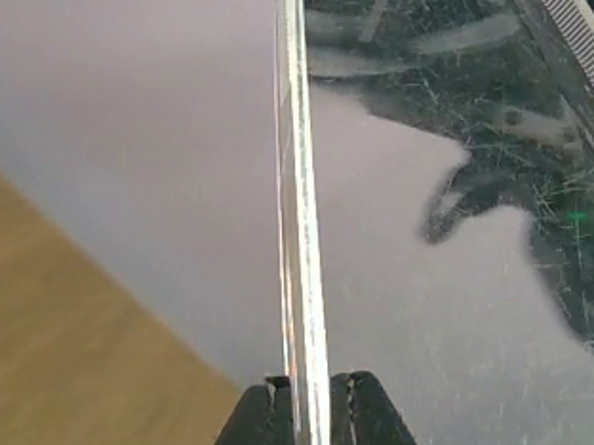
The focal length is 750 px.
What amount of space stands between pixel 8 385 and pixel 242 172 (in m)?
0.287

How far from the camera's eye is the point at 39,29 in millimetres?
706

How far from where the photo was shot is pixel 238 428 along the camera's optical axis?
81mm

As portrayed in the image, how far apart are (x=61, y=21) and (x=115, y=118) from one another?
0.105 metres

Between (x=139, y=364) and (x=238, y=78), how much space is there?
0.268 m

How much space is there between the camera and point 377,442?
77 mm

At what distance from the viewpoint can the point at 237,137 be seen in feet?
2.311

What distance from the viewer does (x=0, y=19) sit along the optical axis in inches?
27.96

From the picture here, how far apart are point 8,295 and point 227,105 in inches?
9.99

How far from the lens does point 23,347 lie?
1.850ft

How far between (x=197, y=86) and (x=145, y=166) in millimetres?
96

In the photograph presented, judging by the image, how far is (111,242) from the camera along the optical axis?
0.746 meters

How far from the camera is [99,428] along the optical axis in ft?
1.833

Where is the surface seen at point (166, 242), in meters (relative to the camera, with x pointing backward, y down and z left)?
(-0.747, 0.018, 0.129)

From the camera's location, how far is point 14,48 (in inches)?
28.18

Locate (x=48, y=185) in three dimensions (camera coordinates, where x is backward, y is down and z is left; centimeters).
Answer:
(-73.4, -3.7, 24.3)

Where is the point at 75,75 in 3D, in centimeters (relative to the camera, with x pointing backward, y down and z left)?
(-71.3, -14.3, 21.4)

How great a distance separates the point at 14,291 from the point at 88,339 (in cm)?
7.0
